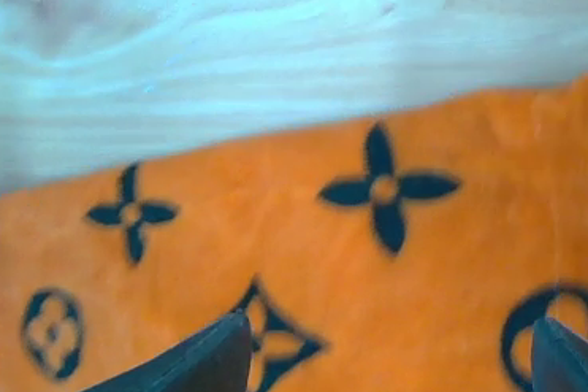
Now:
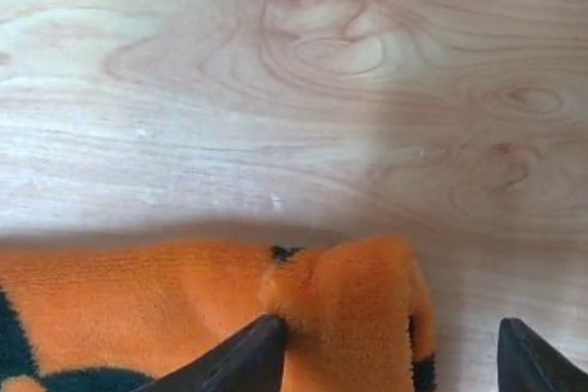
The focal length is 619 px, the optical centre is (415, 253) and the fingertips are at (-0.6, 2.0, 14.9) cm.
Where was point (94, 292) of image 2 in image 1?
[433, 123]
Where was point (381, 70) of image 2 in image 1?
out of view
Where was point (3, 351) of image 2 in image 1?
[375, 164]
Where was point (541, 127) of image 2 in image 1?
out of view
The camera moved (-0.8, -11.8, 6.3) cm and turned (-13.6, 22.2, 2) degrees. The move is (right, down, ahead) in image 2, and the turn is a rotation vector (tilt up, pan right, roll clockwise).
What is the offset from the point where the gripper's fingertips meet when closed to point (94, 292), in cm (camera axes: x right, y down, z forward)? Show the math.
Match in image 1: (433, 123)
Lens distortion: small
Corrected for the turn = (433, 123) rotated by (13.6, -22.2, -2) degrees = (164, -56)
Parallax in y = -56 - 292 = -348 px
Pixels from centre = -56 - 253 = -309 px
Depth = (focal length × move down - pixels from centre × move ahead) / parallax = (619 × (-11.8) - (-309) × 6.3) / (-348) = (-7304.2 - (-1946.7)) / (-348) = -5357.5 / (-348) = 15.4 cm
Right of the camera = (x - centre x) × depth / focal length = (94 - 415) × 15.4 / 619 = -8.0 cm
Down from the camera = (y - centre y) × depth / focal length = (292 - 253) × 15.4 / 619 = 1.0 cm
Offset = (right, down, depth) - fingertips = (-8.0, 1.0, 15.4) - (-0.6, 2.0, 14.9) = (-7.4, -1.0, 0.5) cm
Between the fingers? no
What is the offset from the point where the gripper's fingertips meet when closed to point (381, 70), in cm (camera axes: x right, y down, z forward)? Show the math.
Match in image 1: out of view, so can't triangulate
Depth ≈ 15.3 cm
Right of the camera = (x - centre x) × depth / focal length = (381 - 415) × 15.3 / 619 = -0.8 cm
Down from the camera = (y - centre y) × depth / focal length = (70 - 253) × 15.3 / 619 = -4.5 cm
Offset = (right, down, depth) - fingertips = (-0.8, -4.5, 15.3) - (-0.6, 2.0, 14.9) = (-0.2, -6.5, 0.4) cm
Between the fingers? no
